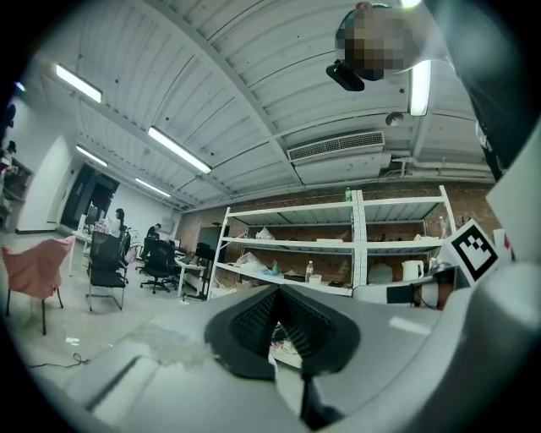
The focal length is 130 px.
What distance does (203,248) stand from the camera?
2.50m

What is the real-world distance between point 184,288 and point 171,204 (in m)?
3.38

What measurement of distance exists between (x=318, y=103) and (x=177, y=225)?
5.95 m

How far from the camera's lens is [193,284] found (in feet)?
9.25

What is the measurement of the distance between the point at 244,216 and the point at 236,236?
829 mm

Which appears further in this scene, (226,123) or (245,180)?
(245,180)

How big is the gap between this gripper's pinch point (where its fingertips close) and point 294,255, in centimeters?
186.1

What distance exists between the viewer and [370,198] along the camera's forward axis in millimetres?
1571

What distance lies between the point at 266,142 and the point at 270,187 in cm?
118.1

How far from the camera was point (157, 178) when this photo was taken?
9.794 feet

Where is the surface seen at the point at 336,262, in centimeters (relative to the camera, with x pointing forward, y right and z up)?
(154.9, 83.0, -58.2)

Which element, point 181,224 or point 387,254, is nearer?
point 387,254

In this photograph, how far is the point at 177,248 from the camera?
340.5 cm

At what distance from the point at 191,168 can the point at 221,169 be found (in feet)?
2.21

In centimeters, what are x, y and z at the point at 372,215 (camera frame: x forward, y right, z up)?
(125.1, 113.4, 4.3)

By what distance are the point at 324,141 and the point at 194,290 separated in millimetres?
4063

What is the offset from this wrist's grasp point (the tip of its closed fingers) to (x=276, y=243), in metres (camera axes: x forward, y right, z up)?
(1.283, 0.028, -0.215)

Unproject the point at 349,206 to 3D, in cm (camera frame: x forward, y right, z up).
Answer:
(115.4, 75.4, 12.1)

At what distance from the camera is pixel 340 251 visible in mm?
1483

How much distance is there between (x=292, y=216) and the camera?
1.72 meters

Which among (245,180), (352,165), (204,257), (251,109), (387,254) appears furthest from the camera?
(245,180)

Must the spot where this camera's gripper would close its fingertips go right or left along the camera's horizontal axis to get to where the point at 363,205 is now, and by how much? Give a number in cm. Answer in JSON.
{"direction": "right", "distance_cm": 83.9}

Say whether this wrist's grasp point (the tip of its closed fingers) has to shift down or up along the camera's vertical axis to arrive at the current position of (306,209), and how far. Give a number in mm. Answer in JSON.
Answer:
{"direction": "up", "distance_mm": 159}

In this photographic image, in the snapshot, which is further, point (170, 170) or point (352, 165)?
point (170, 170)

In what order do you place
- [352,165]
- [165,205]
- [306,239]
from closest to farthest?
[352,165] → [306,239] → [165,205]

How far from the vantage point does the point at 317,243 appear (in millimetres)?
1177

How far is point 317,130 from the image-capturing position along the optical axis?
4.717 feet
